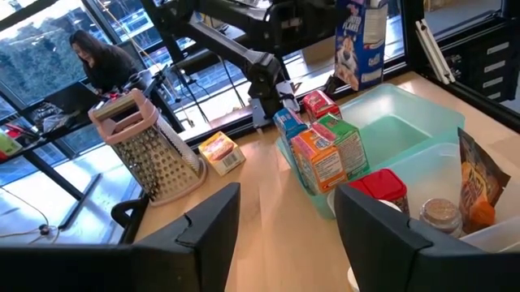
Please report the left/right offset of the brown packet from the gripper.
20.7 cm right, approximately.
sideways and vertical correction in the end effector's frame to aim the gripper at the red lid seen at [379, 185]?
It's 13.2 cm right and 9.5 cm down.
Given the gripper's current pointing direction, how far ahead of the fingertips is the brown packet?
The brown packet: 13.4 cm.
